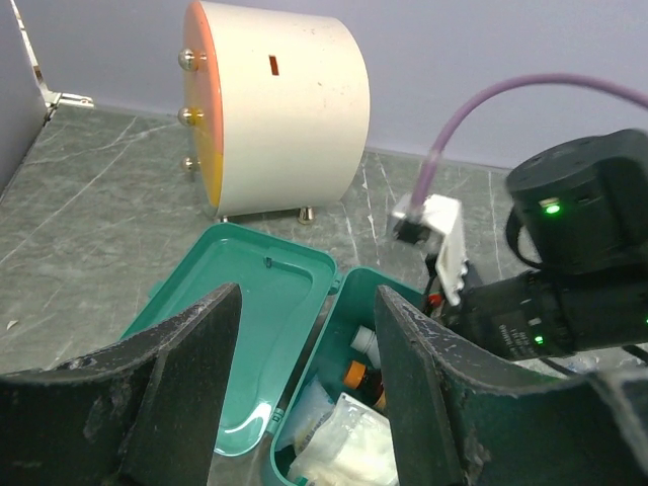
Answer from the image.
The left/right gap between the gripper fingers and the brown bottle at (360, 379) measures 3.9cm right.
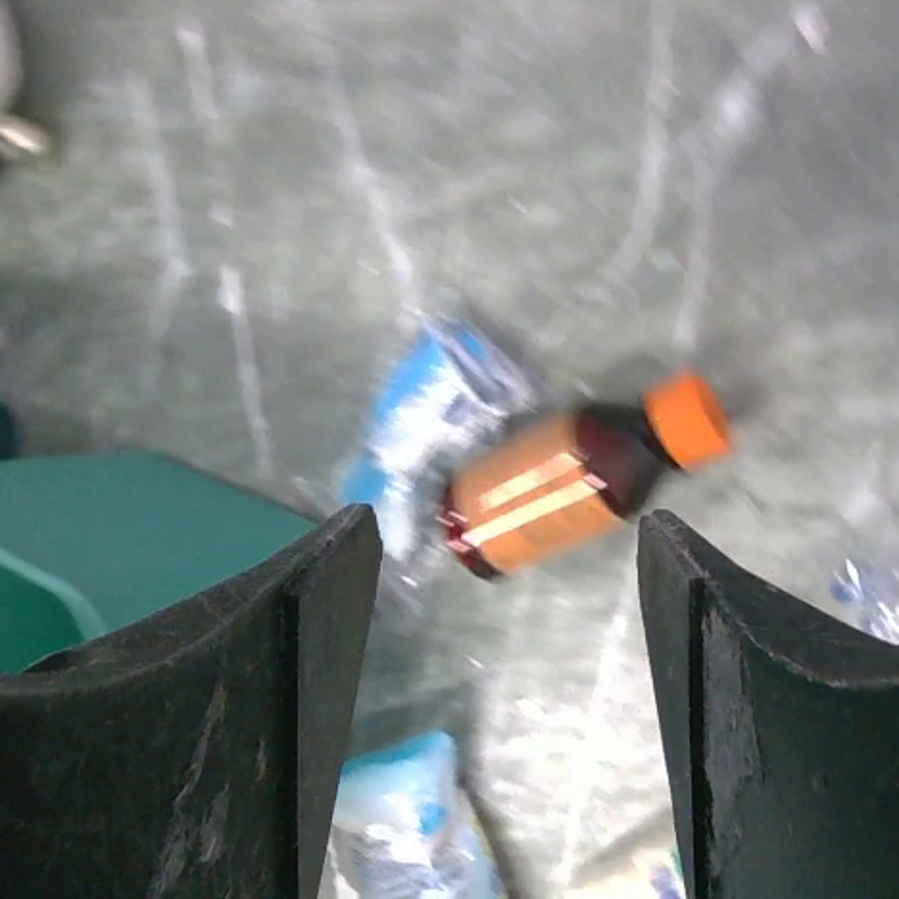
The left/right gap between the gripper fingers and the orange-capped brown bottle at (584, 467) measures 1.8cm right.
